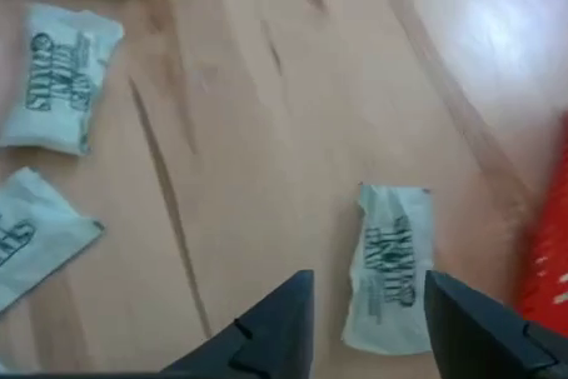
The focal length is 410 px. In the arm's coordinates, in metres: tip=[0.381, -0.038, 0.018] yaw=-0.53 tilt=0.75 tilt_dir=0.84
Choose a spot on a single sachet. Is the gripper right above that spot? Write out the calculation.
Single sachet: at (389, 278)
Spot straight below the gripper: (357, 309)
Gap right in the picture ≈ 0.011 m
Gap up in the picture ≈ 0.010 m
Picture right, in the arm's axes = (cos(yaw), sin(yaw)) = (cos(-0.53), sin(-0.53)) = (0.863, -0.506)
Picture up, in the arm's axes = (-sin(yaw), cos(yaw)) = (0.506, 0.863)
Move = gap right × picture right + gap up × picture up = 0.011 × (0.863, -0.506) + 0.010 × (0.506, 0.863) = (0.015, 0.003) m
Goal = tip + move = (0.381, -0.038) + (0.015, 0.003) = (0.396, -0.035) m
Length of the move = √(0.015² + 0.003²) = 0.015 m
Lined up (within 0.02 m)? 0.015 < 0.02, so yes
